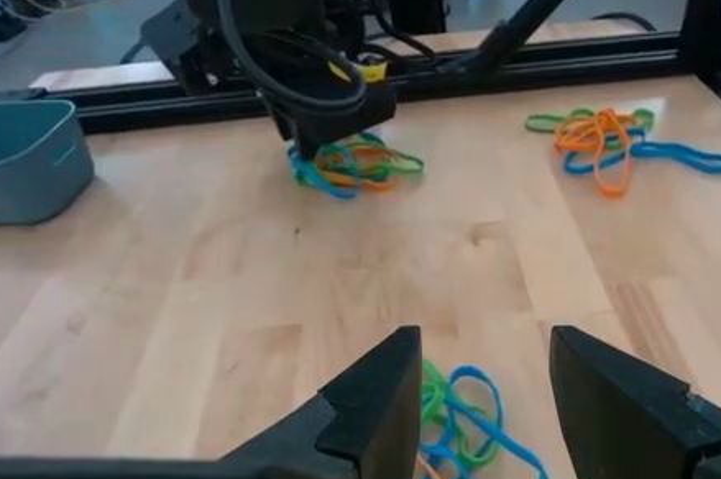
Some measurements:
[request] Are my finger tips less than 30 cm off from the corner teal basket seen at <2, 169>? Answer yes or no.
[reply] no
